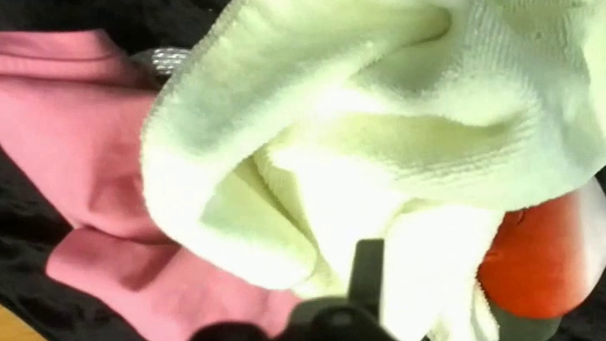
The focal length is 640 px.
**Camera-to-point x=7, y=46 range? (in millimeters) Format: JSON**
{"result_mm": 286}

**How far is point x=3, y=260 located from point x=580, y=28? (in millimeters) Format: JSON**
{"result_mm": 416}

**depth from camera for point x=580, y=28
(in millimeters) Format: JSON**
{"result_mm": 249}

